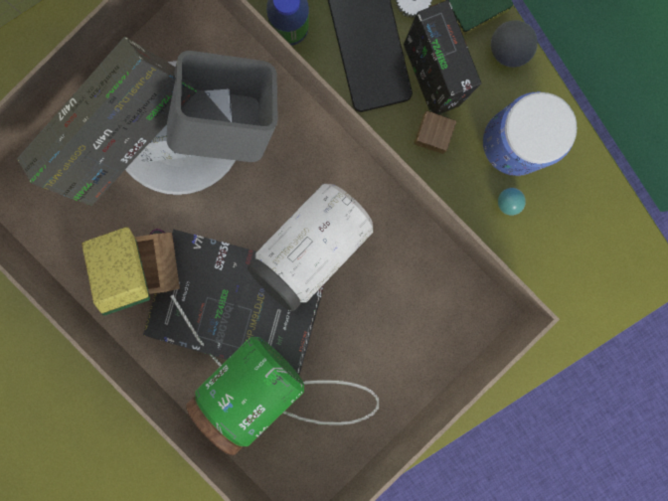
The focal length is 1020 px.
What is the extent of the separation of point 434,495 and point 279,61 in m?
1.091

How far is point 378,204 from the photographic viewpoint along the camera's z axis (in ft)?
4.224

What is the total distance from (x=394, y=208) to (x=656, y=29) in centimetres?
57.9

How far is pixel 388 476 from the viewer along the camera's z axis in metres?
1.140

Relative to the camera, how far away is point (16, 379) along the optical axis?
1280 mm

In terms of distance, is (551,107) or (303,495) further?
(303,495)

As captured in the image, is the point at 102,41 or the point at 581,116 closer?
the point at 102,41

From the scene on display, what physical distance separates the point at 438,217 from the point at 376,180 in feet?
0.357

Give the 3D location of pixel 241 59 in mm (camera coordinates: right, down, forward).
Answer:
(-104, -213, 1136)

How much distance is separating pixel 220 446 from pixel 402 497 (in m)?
0.966

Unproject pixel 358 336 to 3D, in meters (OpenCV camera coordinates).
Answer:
(0.031, 0.108, 1.286)

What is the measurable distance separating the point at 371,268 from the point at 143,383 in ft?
1.031

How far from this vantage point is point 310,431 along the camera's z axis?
4.213 ft

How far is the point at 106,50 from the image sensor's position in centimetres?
124.6

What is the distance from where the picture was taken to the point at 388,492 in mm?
2035

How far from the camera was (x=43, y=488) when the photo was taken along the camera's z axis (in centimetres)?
128.0

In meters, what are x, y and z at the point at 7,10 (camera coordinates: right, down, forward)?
(-0.553, -0.407, 1.718)

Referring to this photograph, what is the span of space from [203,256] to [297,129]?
0.200 metres

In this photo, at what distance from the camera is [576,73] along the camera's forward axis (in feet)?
6.614

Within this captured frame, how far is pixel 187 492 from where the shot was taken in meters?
1.283
